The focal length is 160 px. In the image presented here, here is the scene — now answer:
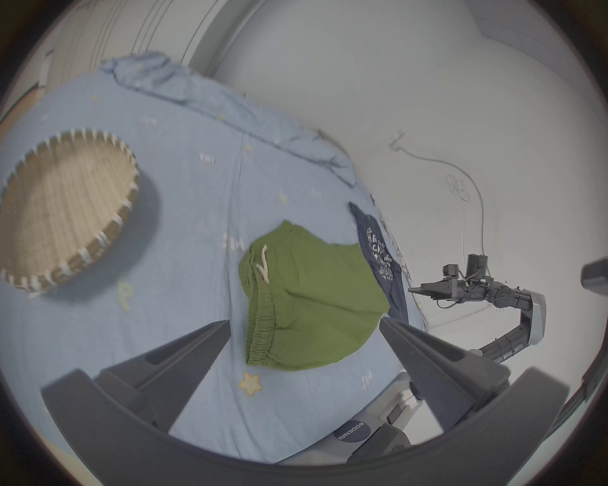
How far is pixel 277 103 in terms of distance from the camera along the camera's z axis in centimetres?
121.4

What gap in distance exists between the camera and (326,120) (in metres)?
1.424

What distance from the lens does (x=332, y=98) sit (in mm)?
1235

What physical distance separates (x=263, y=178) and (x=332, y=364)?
50.7cm

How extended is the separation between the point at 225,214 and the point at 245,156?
258 mm

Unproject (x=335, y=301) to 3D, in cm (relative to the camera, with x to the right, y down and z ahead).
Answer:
(7.0, 12.9, 34.9)

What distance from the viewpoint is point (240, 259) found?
0.290 m

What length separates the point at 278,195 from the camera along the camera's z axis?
46.4cm

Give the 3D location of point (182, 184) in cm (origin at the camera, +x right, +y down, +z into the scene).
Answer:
(-24.6, -11.9, 27.4)

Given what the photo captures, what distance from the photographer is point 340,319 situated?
13.89 inches

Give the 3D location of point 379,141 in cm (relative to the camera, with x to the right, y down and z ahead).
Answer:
(71.1, -95.9, 131.3)

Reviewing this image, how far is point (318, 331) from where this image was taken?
0.829 ft

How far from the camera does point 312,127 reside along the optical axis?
4.775ft

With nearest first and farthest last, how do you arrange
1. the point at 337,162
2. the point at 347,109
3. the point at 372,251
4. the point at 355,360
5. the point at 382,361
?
the point at 355,360 → the point at 382,361 → the point at 372,251 → the point at 337,162 → the point at 347,109

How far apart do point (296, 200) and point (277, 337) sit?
0.401 metres

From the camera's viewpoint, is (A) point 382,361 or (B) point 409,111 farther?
(B) point 409,111

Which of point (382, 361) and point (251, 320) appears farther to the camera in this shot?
point (382, 361)

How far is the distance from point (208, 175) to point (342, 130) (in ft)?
5.689

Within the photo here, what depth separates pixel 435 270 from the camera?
77.5 cm

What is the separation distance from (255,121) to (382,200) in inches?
39.55

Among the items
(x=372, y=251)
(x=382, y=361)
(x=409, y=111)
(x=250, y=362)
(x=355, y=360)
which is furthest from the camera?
(x=409, y=111)

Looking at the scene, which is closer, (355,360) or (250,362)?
(250,362)

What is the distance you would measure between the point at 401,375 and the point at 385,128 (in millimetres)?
1810
